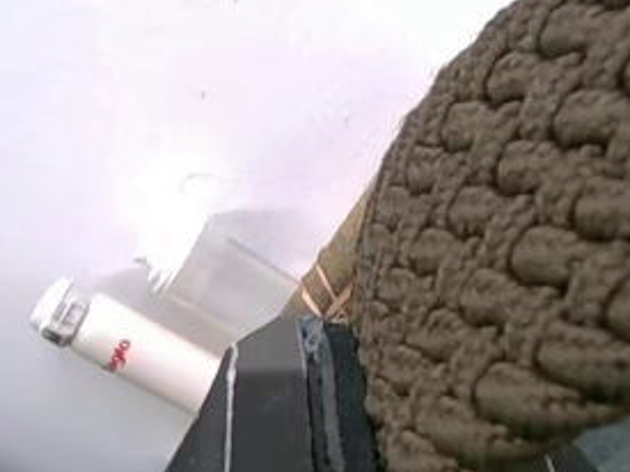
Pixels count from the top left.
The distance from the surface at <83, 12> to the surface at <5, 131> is 143 millimeters.
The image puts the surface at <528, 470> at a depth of 67 millimeters.
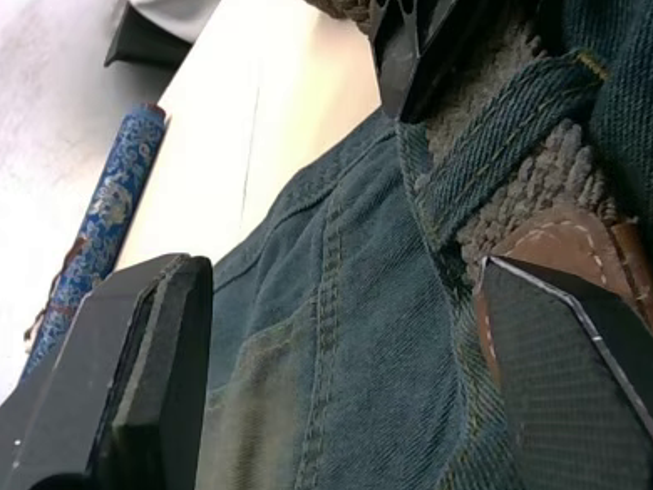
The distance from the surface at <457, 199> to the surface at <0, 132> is 785 millimeters.
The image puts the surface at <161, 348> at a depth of 66 millimeters.
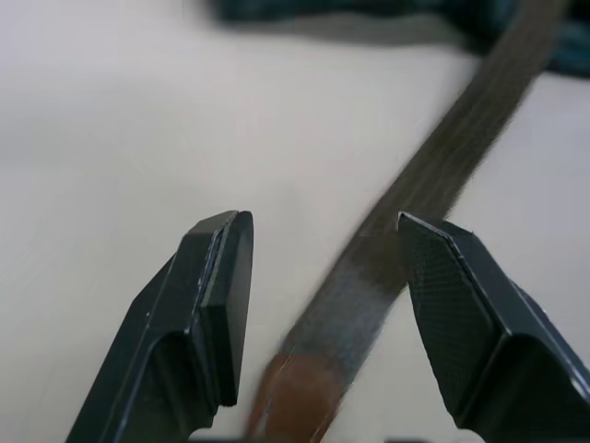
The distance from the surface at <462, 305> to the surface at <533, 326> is 11 millimeters.
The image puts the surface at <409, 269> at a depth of 89 millimeters.
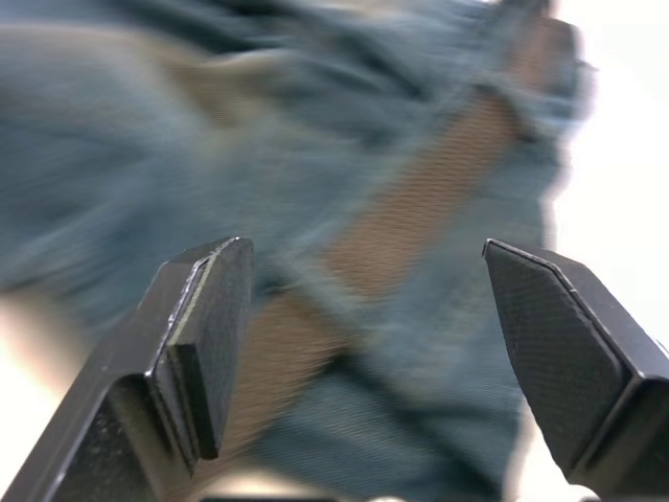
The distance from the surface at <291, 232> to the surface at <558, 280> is 103 millimeters.
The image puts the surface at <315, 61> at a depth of 222 millimeters.
